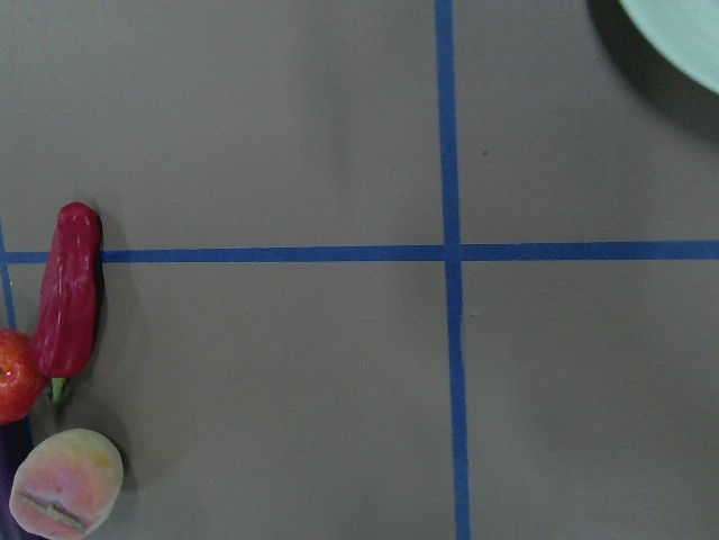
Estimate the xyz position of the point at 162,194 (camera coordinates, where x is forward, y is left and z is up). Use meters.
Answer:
(0.383, 0.146, 0.055)

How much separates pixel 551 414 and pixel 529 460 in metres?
0.03

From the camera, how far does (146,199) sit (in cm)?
38.8

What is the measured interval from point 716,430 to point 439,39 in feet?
0.86

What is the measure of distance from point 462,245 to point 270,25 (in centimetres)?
18.8

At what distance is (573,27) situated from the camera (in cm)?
27.3

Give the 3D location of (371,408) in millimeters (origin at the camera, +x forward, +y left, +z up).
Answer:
(348, -8, -94)

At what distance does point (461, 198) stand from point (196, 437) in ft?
0.90

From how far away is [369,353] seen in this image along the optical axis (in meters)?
0.34

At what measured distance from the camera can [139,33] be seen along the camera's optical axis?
37.0cm

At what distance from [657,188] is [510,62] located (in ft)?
0.34

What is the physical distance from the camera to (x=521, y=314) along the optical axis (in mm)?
305

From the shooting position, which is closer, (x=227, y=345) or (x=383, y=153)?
(x=383, y=153)

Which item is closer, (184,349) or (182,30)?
(182,30)

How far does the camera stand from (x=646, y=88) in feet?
0.87

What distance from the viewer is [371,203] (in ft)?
1.07

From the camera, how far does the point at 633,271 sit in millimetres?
280

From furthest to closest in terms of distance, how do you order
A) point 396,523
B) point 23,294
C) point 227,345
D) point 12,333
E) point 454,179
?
point 23,294 > point 12,333 > point 227,345 > point 396,523 > point 454,179

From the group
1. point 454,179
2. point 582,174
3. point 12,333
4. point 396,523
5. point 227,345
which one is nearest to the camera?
point 582,174

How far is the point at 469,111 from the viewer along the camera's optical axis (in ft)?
0.98

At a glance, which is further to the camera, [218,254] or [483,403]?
[218,254]

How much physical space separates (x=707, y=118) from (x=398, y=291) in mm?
188

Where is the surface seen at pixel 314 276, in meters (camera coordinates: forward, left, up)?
(0.348, 0.031, -0.005)
